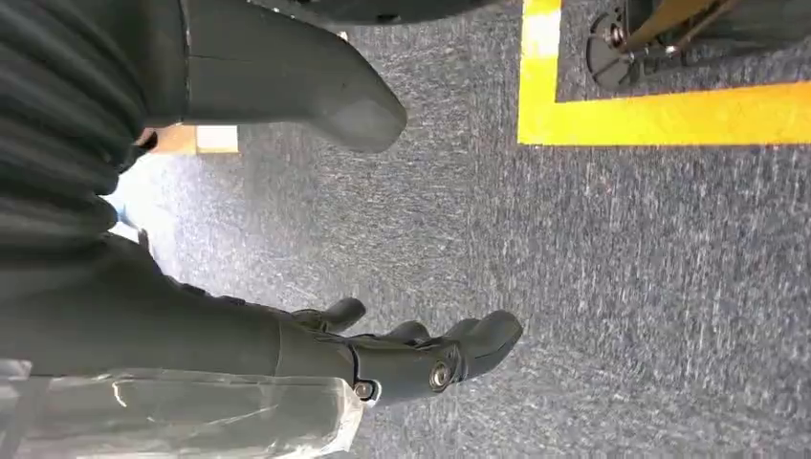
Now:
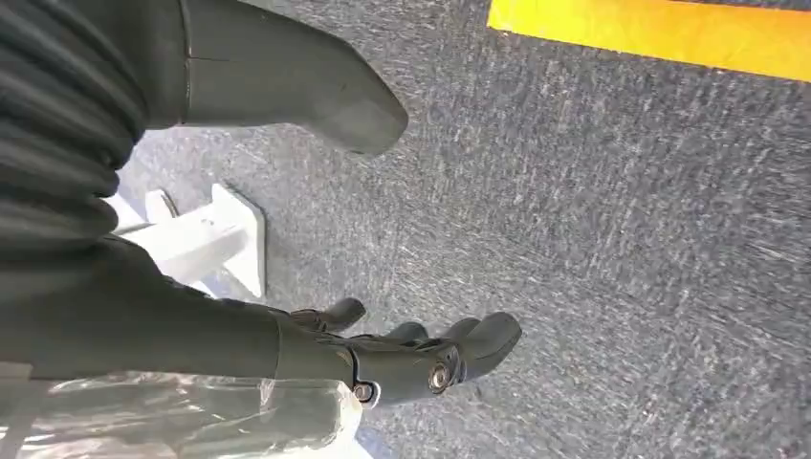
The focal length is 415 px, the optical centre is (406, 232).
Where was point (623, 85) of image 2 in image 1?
[670, 175]
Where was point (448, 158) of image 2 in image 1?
[498, 272]
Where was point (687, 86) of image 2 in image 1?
[743, 166]
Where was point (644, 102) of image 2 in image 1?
[699, 188]
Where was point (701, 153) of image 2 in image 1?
[785, 231]
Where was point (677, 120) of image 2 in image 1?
[743, 200]
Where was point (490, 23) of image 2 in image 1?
[520, 140]
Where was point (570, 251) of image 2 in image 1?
[656, 359]
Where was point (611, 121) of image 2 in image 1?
[667, 212]
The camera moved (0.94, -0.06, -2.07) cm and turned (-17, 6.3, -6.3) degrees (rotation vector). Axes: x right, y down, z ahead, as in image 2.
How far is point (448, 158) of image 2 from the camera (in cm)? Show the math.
Same point in image 1: (498, 272)
Lens distortion: small
With the camera's turn undone = (498, 272) rotated by (17, -6.3, 6.3) degrees = (454, 156)
Disparity in x = 454 - 448 = 6 px, too small to triangulate
Estimated depth ≈ 75.3 cm
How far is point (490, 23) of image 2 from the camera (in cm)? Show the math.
Same point in image 1: (520, 140)
Lens distortion: small
With the camera's turn undone = (520, 140) rotated by (17, -6.3, 6.3) degrees = (499, 15)
Disparity in x = 499 - 490 = 9 px, too small to triangulate
Estimated depth ≈ 63.2 cm
